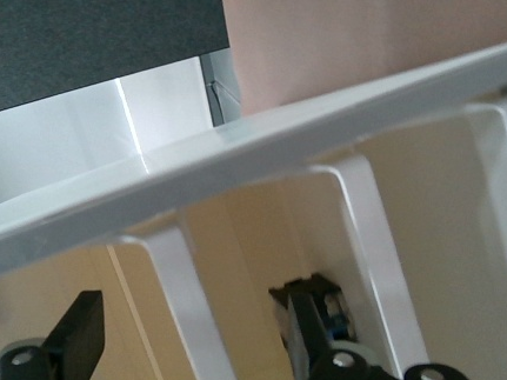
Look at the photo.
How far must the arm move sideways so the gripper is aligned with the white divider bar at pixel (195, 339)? right by 2 millimetres
